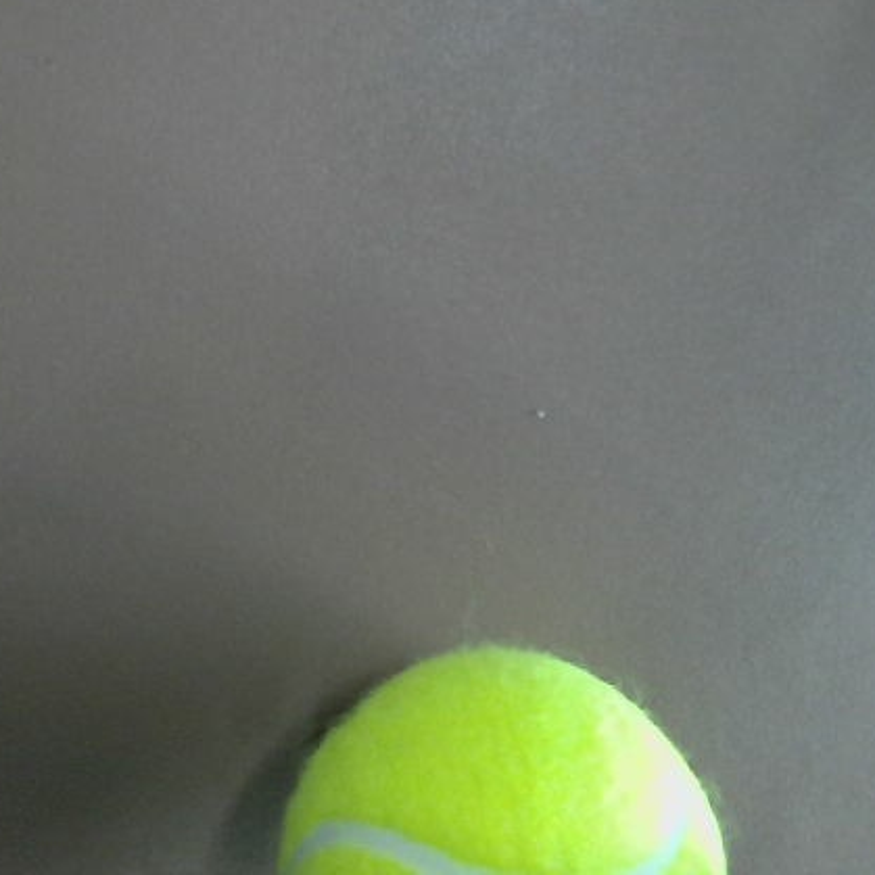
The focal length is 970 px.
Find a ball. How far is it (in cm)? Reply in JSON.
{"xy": [493, 761], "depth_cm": 12.8}
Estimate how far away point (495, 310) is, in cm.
18.1
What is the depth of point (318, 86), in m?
0.176
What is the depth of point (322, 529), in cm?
17.8
